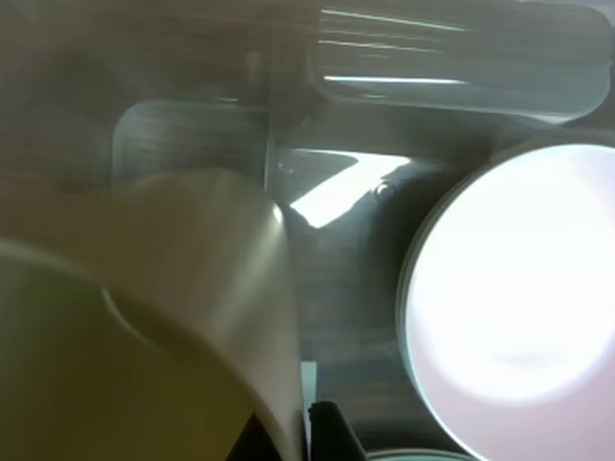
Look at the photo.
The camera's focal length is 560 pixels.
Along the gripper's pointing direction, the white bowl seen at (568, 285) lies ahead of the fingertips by 11 centimeters.
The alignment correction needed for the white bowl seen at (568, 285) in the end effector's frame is 10 centimeters right and 4 centimeters down.
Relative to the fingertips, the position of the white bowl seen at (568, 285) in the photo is higher.
